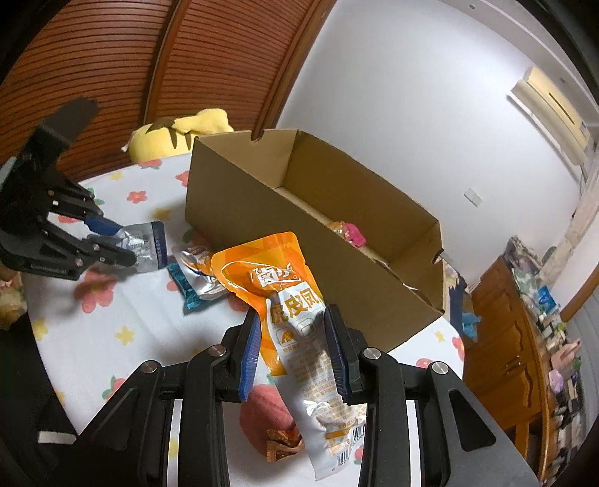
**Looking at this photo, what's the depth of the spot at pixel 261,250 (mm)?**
I'd estimate 128 millimeters.

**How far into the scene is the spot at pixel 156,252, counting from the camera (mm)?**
About 212 millimeters from the camera.

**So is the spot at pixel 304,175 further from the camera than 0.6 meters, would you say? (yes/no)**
no

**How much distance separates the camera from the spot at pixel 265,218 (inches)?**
Around 8.3 inches.

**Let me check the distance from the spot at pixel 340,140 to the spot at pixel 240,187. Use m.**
It's about 2.017 meters.

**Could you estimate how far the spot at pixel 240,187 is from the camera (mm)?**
Somewhere near 208 millimeters.

